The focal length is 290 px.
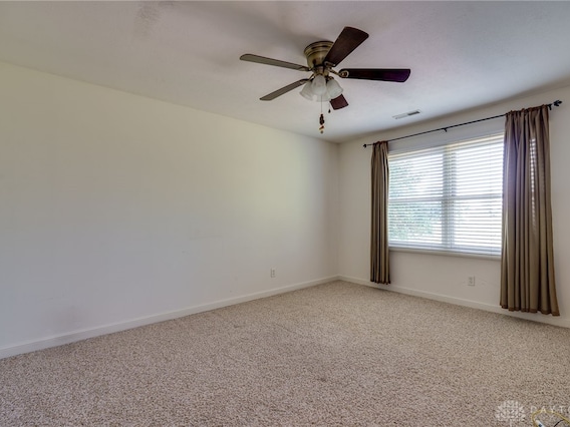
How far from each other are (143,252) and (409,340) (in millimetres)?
2833

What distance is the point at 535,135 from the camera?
304 cm

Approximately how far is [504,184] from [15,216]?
484 cm

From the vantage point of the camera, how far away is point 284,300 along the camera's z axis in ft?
13.0

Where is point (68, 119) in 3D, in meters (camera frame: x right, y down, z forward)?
(-2.03, -0.88, 2.71)

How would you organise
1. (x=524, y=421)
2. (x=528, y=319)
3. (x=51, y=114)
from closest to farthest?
1. (x=524, y=421)
2. (x=51, y=114)
3. (x=528, y=319)

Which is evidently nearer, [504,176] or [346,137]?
[504,176]

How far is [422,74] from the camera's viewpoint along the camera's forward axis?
2631mm

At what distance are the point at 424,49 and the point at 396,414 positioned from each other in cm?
256

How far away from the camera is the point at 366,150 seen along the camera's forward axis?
187 inches

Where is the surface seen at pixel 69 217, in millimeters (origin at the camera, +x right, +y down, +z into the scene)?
(-2016, 32, 2701)

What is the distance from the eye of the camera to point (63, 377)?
2093 mm

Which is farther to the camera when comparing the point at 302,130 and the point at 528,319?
the point at 302,130

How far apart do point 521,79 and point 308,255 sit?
337 centimetres

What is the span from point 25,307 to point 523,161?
5.03 meters

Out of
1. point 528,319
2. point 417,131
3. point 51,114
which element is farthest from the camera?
point 417,131

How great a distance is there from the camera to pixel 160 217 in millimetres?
3224

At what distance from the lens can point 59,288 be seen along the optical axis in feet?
8.63

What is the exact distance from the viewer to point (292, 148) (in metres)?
4.54

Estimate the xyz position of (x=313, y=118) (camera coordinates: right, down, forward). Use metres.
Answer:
(0.38, -1.27, 3.83)

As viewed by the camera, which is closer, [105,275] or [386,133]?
[105,275]

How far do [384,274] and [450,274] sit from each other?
0.87 meters

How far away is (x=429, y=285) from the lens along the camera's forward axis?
4012 millimetres
